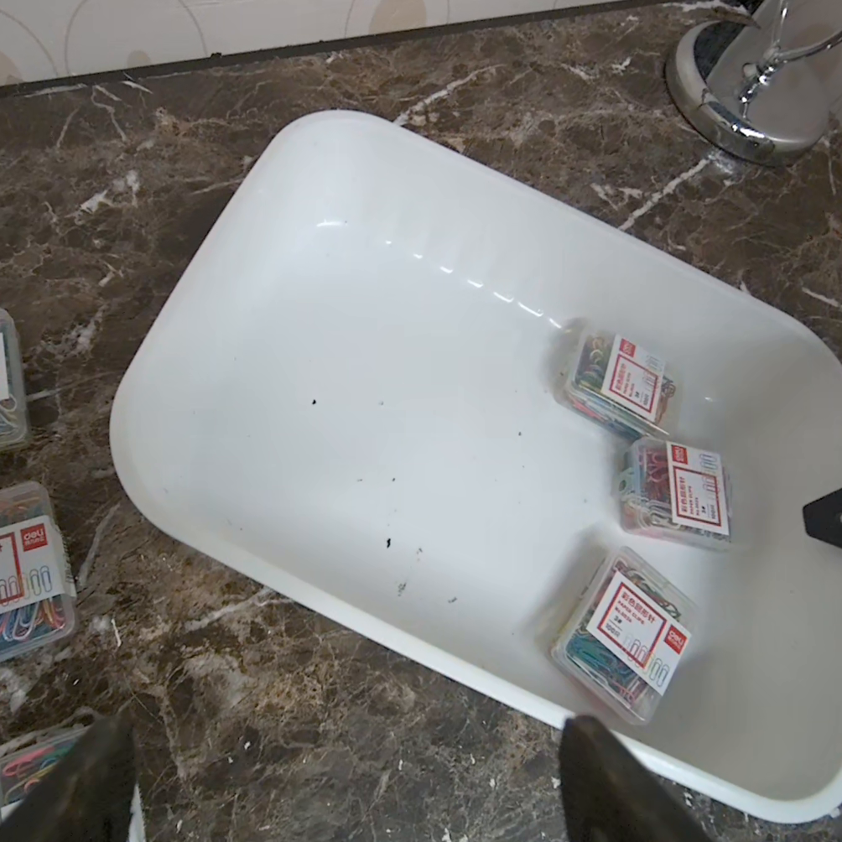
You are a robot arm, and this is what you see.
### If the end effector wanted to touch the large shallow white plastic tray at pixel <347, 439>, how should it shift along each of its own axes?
Right: 0.2 cm, down: 6.2 cm, forward: 22.1 cm

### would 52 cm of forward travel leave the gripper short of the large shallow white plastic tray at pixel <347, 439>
No

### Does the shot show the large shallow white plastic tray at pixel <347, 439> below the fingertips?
No

